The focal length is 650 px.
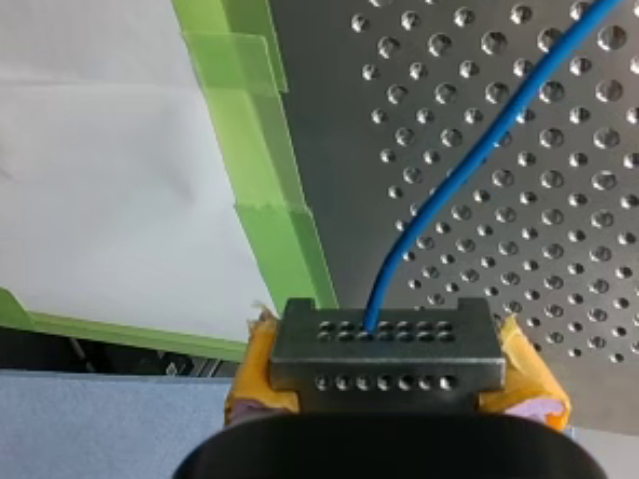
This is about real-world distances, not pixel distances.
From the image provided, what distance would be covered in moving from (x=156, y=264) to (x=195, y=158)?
0.105 m

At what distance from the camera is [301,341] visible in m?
0.116

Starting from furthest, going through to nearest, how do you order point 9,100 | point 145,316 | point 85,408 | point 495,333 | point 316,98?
point 85,408 > point 145,316 > point 9,100 > point 316,98 > point 495,333

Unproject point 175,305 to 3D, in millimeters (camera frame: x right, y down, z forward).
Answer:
(-95, 44, 441)

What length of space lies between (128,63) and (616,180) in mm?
224

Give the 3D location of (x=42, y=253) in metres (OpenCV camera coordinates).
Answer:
(-0.190, 0.010, 0.466)

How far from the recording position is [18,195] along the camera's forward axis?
1.417ft

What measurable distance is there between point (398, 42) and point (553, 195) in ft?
0.300

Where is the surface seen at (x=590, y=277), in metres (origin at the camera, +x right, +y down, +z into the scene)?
(0.125, 0.017, 0.292)

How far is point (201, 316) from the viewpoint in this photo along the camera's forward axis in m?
0.440

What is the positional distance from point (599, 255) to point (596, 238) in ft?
0.041

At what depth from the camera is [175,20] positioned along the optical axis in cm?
28.5

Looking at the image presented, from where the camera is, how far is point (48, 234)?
17.56 inches

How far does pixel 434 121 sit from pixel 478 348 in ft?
0.558

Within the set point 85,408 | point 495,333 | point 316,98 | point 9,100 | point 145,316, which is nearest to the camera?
point 495,333

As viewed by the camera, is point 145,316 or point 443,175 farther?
point 145,316

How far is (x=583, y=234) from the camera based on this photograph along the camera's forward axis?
0.281 metres

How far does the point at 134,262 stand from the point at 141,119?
12.0cm

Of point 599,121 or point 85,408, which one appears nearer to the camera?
point 599,121

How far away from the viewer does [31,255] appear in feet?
1.555

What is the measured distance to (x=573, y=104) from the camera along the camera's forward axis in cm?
23.9

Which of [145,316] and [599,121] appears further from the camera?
[145,316]

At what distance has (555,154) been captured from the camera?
25.6cm
